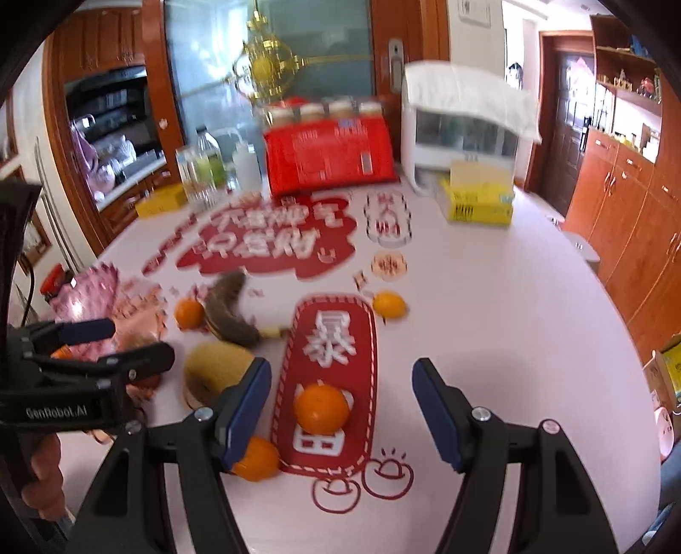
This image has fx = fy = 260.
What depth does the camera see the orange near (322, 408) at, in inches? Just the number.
7.4
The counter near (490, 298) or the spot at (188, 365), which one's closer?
spot at (188, 365)
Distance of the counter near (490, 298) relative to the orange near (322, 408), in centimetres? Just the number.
25.1
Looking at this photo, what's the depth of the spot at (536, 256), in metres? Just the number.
0.358
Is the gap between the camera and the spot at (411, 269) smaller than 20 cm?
Nope.
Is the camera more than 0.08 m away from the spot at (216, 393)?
Yep.
